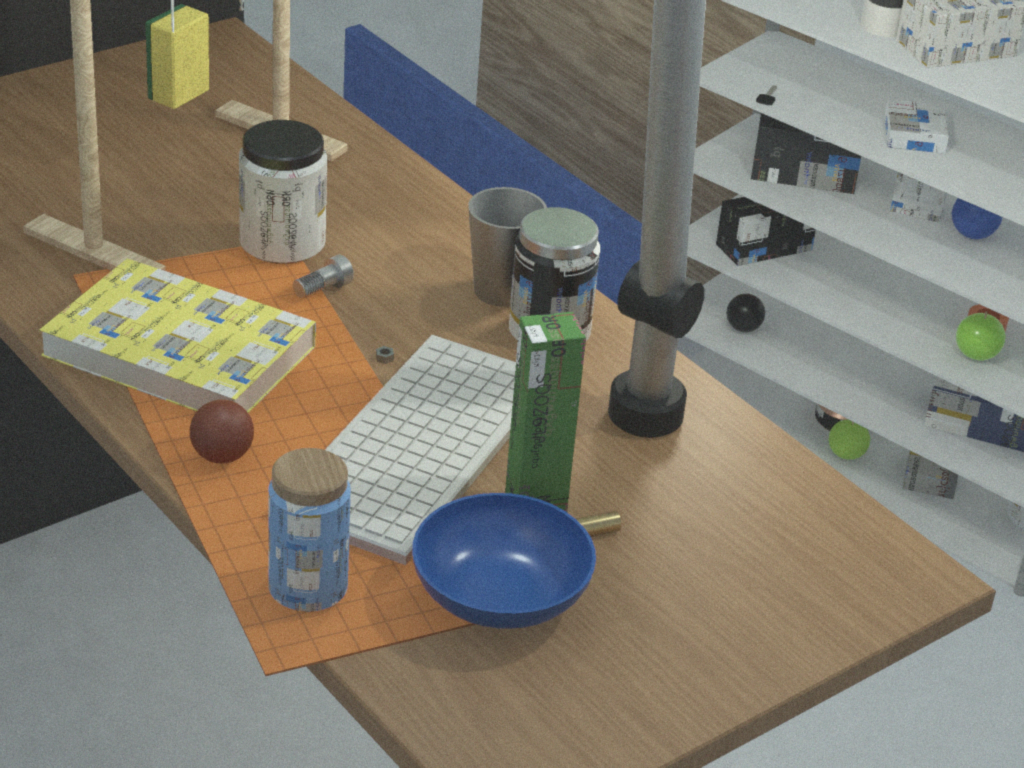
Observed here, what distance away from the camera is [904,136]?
2.723m

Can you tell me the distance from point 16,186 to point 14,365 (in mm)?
470

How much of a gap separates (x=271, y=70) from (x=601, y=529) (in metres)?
0.898

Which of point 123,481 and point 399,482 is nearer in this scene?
point 399,482

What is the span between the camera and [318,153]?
2.090 meters

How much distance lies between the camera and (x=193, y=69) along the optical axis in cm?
216.1

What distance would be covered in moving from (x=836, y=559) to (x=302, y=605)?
0.467 meters

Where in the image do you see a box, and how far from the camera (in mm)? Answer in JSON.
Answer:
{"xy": [545, 407], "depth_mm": 1773}

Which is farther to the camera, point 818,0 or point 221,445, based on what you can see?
point 818,0

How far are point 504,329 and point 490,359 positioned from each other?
0.084 metres

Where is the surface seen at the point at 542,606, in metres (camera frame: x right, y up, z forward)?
(0.025, -0.184, 1.743)

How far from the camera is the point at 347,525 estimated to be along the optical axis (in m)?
1.694

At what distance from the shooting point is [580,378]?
1.764 m

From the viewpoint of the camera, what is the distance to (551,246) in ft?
6.497

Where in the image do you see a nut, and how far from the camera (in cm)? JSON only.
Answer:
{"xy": [384, 355], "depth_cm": 201.5}

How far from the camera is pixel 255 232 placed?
212.1 centimetres

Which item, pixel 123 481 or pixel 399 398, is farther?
pixel 123 481

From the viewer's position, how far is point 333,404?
6.418ft

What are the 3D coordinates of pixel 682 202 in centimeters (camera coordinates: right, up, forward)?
(14.6, 15.5, 180.8)
